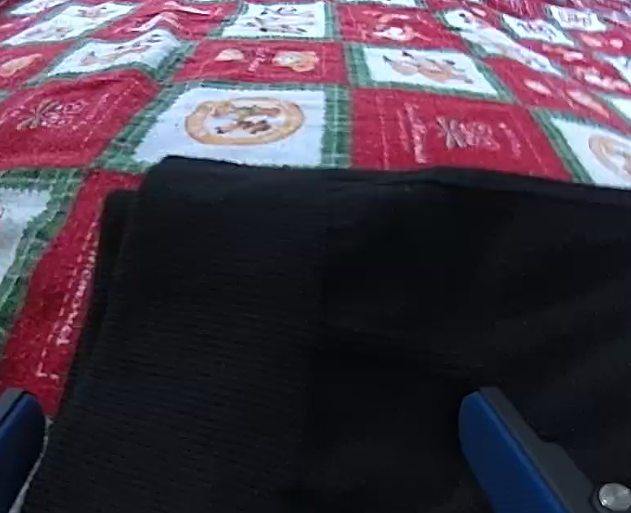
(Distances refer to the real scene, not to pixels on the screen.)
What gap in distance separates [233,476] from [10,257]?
0.100m

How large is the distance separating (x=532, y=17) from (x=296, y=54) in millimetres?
387

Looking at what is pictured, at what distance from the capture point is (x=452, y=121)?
0.211m

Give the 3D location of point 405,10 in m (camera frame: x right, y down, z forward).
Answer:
(0.087, -0.219, 0.407)

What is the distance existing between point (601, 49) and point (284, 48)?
36.2 cm

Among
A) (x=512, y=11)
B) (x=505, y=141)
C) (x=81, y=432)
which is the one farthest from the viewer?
(x=512, y=11)

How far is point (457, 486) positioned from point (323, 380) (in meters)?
0.038

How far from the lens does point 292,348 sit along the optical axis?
10.5cm

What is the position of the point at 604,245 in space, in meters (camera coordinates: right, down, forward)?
(0.085, -0.003, 0.129)

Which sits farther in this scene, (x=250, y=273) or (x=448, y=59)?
(x=448, y=59)

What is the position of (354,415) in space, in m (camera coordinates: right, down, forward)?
(0.009, 0.033, 0.101)

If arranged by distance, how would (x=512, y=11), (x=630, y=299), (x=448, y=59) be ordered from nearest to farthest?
(x=630, y=299), (x=448, y=59), (x=512, y=11)

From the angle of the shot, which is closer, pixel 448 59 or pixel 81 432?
pixel 81 432

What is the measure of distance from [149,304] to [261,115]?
12.1 cm

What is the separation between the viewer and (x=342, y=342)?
0.352ft

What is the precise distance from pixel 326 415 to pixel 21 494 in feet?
0.225

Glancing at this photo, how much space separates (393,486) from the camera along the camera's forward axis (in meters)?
0.095

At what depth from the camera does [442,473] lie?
98mm

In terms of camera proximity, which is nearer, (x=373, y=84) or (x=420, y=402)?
(x=420, y=402)

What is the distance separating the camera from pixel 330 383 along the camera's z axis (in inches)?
4.07

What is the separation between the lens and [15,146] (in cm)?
17.8

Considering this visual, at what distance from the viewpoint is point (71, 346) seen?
117mm

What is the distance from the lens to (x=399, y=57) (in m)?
0.282
